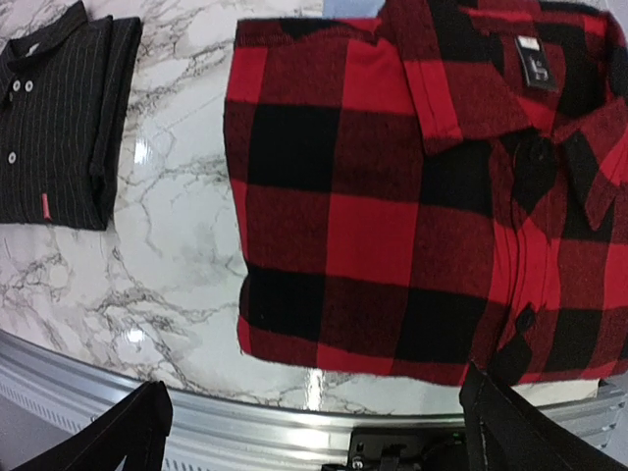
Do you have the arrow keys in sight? No.
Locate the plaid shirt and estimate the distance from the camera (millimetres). column 422, row 186, 137 millimeters
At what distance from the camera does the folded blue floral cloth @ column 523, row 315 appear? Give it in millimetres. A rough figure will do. Folded blue floral cloth not visible.
